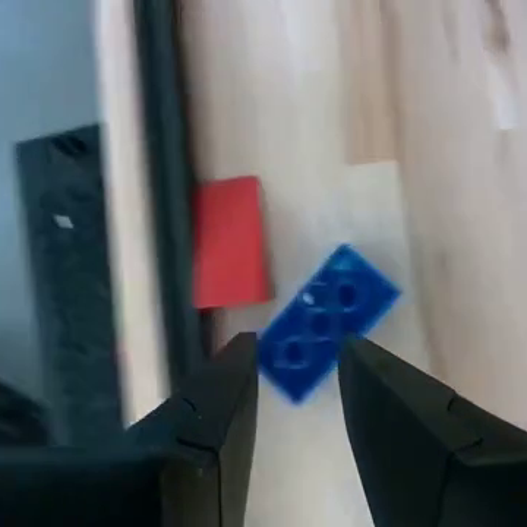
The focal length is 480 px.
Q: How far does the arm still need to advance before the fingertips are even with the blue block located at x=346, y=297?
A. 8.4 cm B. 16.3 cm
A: A. 8.4 cm
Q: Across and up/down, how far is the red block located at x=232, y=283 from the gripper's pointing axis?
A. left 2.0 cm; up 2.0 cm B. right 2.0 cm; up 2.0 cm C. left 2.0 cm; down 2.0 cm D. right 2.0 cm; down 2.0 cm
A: C. left 2.0 cm; down 2.0 cm
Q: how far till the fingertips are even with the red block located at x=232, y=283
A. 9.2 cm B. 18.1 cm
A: A. 9.2 cm
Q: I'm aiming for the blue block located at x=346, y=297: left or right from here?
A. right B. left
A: A. right
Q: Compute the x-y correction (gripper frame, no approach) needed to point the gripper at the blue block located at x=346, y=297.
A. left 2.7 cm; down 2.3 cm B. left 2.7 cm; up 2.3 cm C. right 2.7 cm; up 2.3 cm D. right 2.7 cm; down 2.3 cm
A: D. right 2.7 cm; down 2.3 cm
